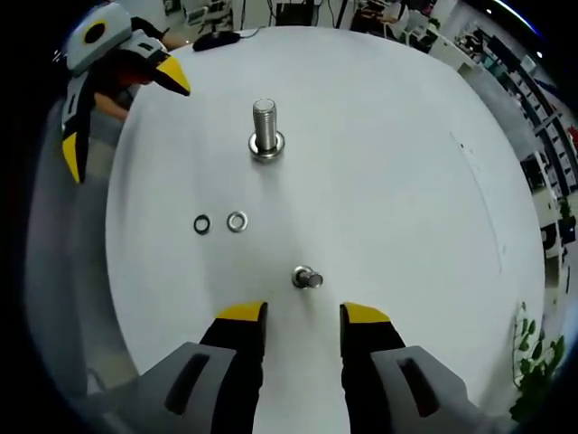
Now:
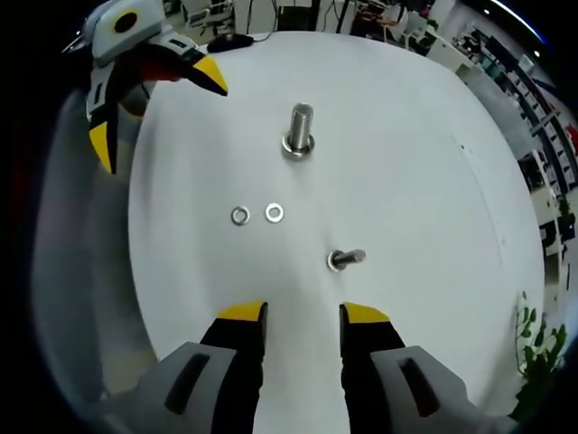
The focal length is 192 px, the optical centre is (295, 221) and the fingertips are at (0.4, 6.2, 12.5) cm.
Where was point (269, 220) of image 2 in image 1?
[232, 229]
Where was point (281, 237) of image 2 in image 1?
[246, 245]
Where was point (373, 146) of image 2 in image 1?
[358, 144]
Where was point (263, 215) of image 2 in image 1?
[226, 224]
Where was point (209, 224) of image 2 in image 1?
[174, 234]
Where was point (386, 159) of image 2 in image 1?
[373, 159]
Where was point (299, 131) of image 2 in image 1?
[264, 130]
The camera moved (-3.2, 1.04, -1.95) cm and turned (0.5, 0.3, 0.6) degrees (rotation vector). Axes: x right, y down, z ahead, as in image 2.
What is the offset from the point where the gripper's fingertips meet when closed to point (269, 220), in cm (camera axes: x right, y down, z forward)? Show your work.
Same point in image 1: (232, 229)
Lens distortion: small
With the camera's turn undone = (232, 229) rotated by (-0.5, -0.3, -0.6) degrees = (231, 231)
Parallax in x = 231 − 269 = -38 px
Pixels from centre = 231 − 295 = -64 px
Depth = (focal length × move right − pixels from centre × move ahead) / parallax = (192 × (-3.2) − (-64) × (-1.95)) / (-38) = (-614.4 − 124.8) / (-38) = -739.2 / (-38) = 19.5 cm
Right of the camera = (x − centre x) × depth / focal length = (269 − 295) × 19.5 / 192 = -2.6 cm
Down from the camera = (y − centre y) × depth / focal length = (220 − 221) × 19.5 / 192 = -0.1 cm
From the fingertips = (right, down, depth) − fingertips = (-2.6, -0.1, 19.5) − (0.4, 6.2, 12.5) = (-3.0, -6.3, 7.0) cm
If I closed now, would that point be between the fingertips? no
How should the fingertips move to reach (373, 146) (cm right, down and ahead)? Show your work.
Same point in image 1: (358, 144)
Lens distortion: too large to triangulate
Depth ≈ 22.5 cm
Right of the camera ≈ 10.2 cm
Down from the camera ≈ -9.9 cm
From the fingertips = (right, down, depth) − fingertips = (10.2, -9.9, 22.5) − (0.4, 6.2, 12.5) = (9.8, -16.1, 10.0) cm
If I closed now, would that point be between the fingertips? no
